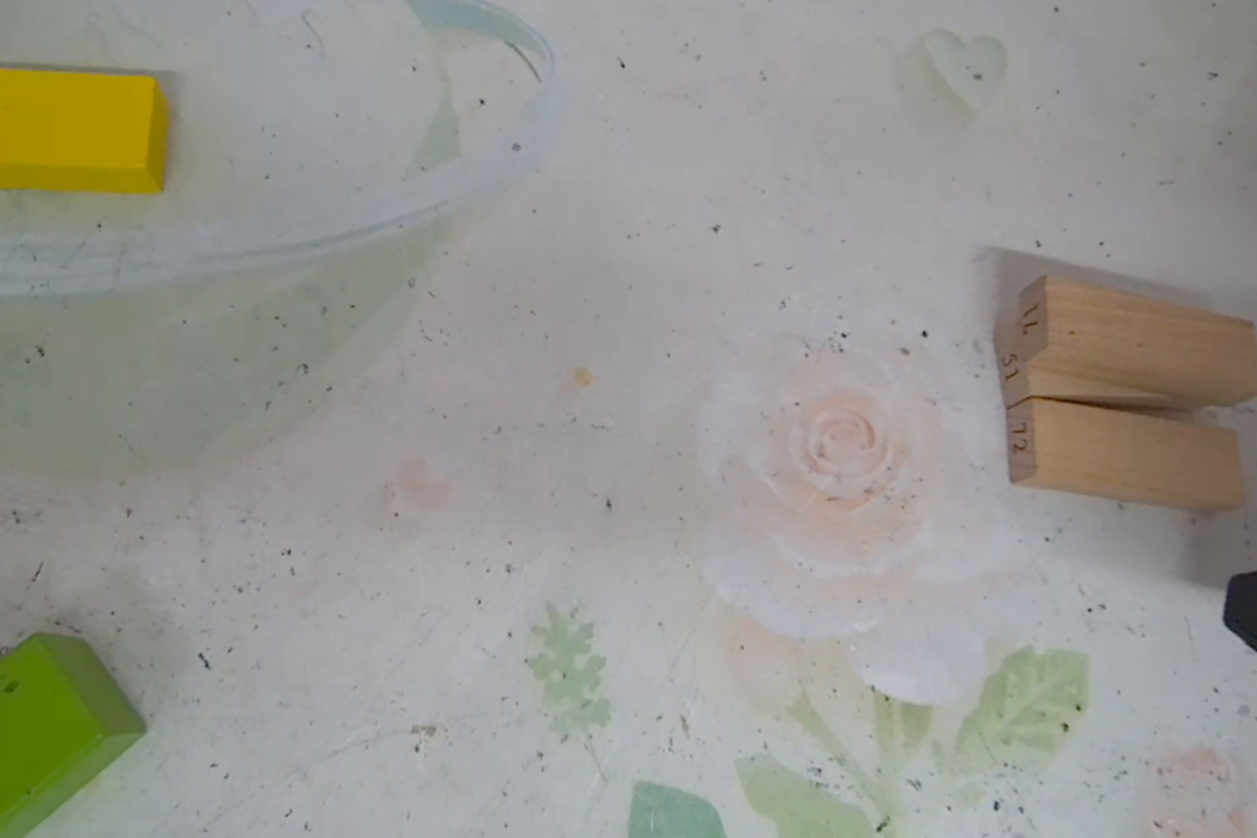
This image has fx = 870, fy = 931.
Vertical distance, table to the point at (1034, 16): 0 cm.
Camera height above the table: 26 cm.
